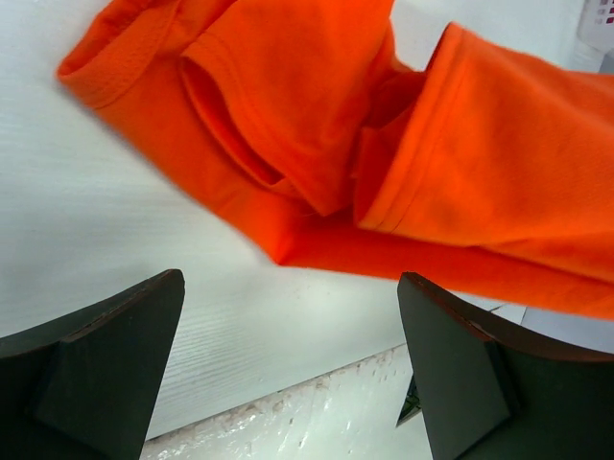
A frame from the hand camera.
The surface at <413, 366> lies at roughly 13.0cm from the camera.
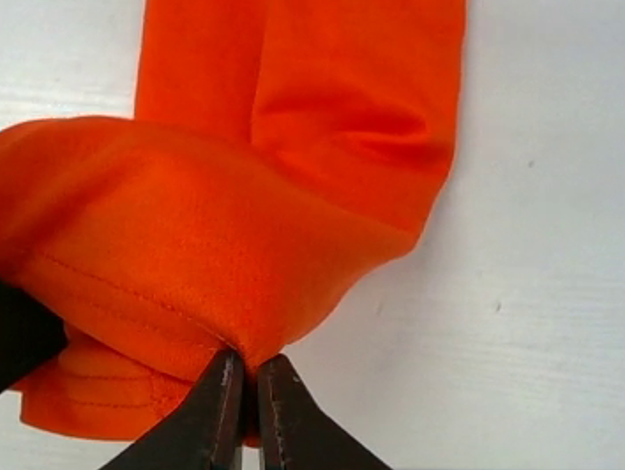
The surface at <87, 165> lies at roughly 15.9cm from the camera.
